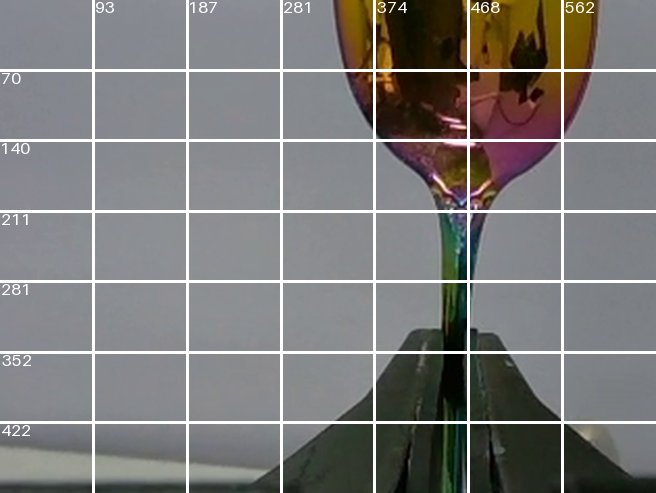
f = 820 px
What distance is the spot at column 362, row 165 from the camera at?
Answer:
approximately 402 mm
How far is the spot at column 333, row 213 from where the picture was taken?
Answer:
approximately 420 mm
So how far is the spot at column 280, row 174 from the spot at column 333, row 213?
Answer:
approximately 33 mm
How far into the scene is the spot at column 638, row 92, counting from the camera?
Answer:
approximately 352 mm
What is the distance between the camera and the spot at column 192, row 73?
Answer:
approximately 393 mm
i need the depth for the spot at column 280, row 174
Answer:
approximately 414 mm
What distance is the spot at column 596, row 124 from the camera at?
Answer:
approximately 364 mm
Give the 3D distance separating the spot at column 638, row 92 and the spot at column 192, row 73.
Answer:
approximately 205 mm
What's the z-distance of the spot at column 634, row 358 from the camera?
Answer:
approximately 434 mm
